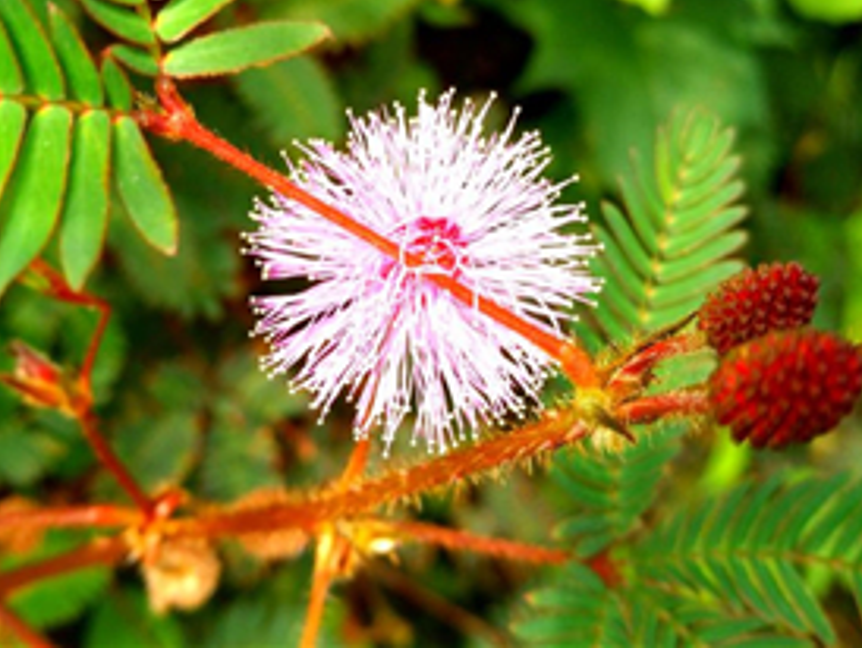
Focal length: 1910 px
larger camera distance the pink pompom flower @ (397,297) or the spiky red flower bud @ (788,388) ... pink pompom flower
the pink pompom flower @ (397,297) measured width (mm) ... 19
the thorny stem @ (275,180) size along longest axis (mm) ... 30
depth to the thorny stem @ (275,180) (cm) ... 11
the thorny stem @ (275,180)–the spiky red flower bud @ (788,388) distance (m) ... 0.03
